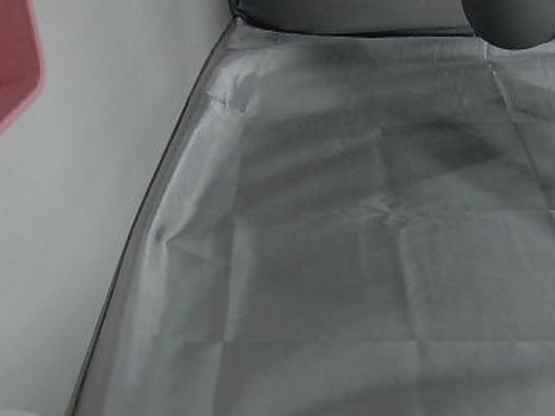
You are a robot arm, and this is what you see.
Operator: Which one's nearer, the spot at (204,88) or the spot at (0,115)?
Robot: The spot at (0,115)
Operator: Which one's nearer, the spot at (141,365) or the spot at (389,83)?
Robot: The spot at (141,365)
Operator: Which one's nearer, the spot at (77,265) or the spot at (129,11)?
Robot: The spot at (77,265)
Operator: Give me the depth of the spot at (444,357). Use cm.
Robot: 68.8 cm
